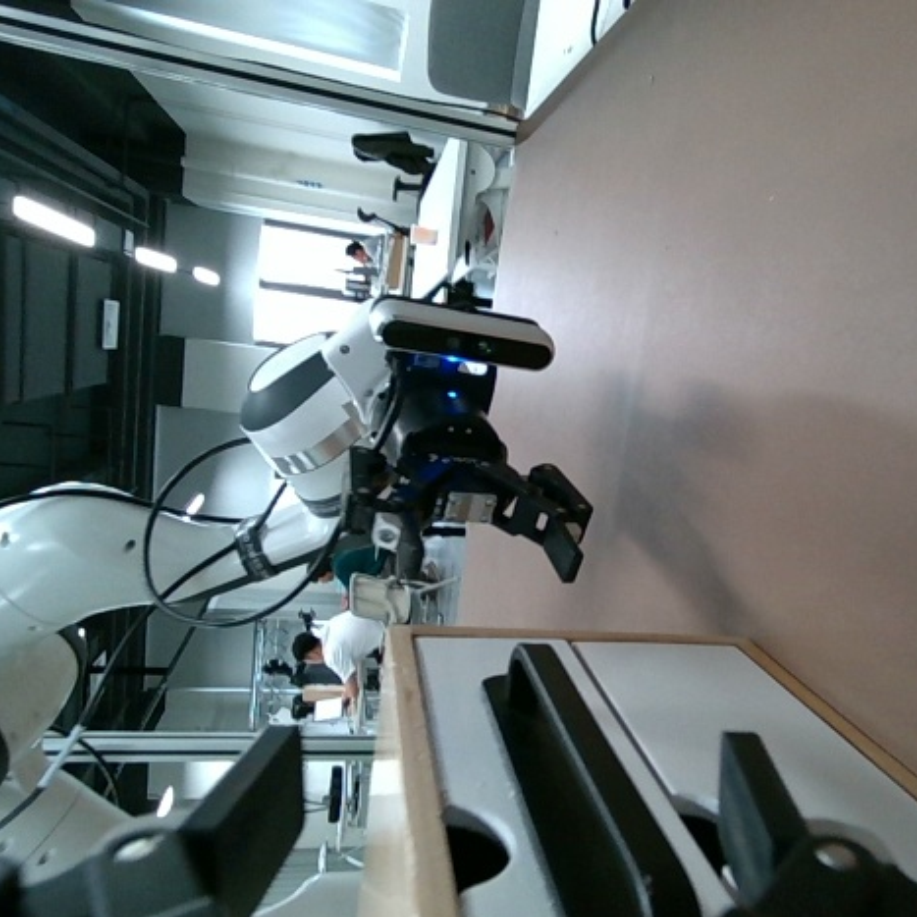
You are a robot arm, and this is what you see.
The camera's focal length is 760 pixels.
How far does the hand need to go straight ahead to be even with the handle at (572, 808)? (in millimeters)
55 mm.
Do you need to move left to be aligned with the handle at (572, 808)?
No.
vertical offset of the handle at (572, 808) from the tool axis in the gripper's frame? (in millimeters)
46 mm down.
